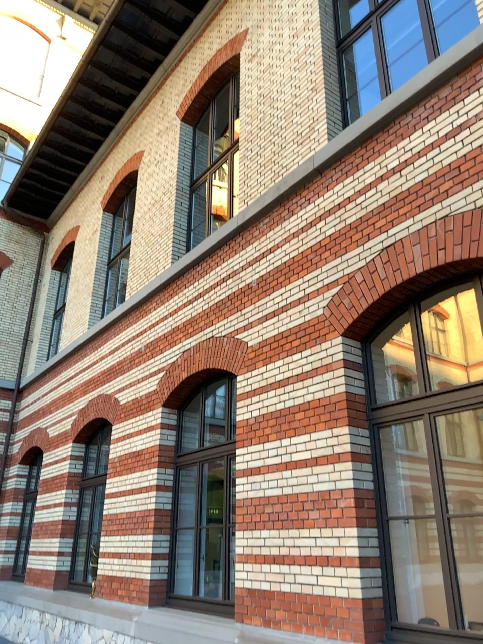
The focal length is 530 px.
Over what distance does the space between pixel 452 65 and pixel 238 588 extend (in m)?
4.90

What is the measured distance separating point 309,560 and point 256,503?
2.65ft

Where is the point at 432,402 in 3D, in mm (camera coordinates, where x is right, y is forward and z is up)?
(1469, 4078, -667)

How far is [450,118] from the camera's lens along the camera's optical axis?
4297mm

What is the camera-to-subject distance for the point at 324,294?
16.2ft

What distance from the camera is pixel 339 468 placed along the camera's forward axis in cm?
436

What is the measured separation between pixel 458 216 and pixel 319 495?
247 centimetres

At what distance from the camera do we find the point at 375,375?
15.2 ft

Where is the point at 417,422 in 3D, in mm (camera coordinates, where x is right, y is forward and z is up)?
(1389, 4184, -842)

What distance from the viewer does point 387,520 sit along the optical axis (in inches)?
162

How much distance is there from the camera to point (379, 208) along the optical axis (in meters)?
4.70

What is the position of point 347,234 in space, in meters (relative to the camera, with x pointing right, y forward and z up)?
(0.98, 4.90, 0.75)

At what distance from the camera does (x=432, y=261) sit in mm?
4141

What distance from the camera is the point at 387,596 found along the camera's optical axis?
3959 mm

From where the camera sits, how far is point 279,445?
4875 millimetres

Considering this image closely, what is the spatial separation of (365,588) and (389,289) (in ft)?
7.57
